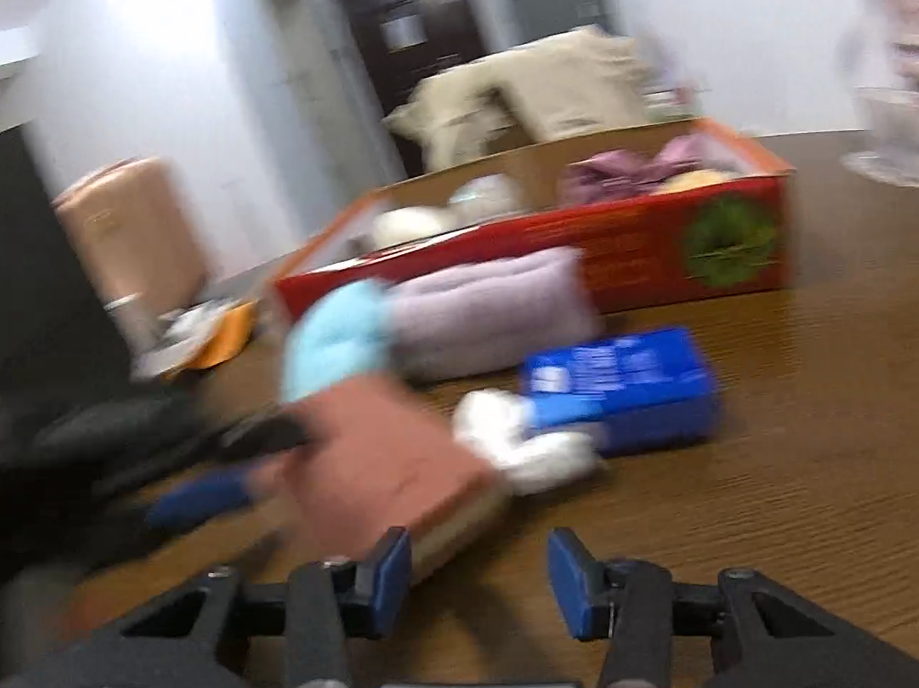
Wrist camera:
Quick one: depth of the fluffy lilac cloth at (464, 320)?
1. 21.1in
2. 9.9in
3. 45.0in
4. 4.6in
2
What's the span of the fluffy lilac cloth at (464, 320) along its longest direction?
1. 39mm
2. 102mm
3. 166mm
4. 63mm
2
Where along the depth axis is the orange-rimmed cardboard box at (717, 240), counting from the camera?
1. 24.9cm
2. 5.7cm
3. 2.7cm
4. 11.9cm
1
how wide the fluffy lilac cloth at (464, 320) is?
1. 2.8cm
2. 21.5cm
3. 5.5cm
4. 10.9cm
3
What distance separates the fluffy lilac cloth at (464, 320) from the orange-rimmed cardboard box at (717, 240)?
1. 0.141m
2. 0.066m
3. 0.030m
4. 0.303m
1
